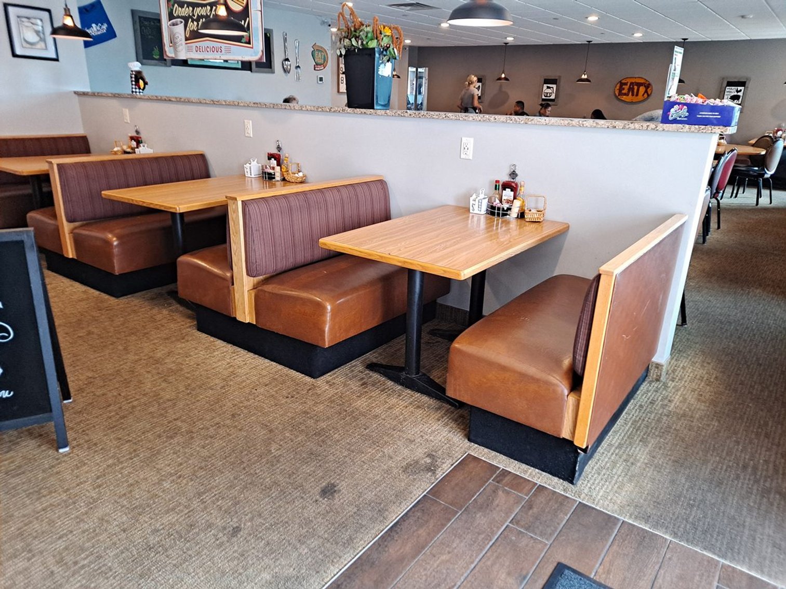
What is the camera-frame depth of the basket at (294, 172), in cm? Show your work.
Opposite edges: (282, 174), (305, 174)
Physical size across the line of sight ~ 17.4 cm
Size in pixels = 305 - 282 = 23 px
Focal length ~ 570 px
Depth = focal length * physical size / size in pixels = 570 * 17.4 / 23 = 431.2 cm
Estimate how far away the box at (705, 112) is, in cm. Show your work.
Opposite edges: (662, 112), (738, 117)
Physical size across the line of sight ~ 36.5 cm
Size in pixels = sqrt((738 - 662)**2 + (117 - 112)**2) = 76 px
Depth = focal length * physical size / size in pixels = 570 * 36.5 / 76 = 273.8 cm
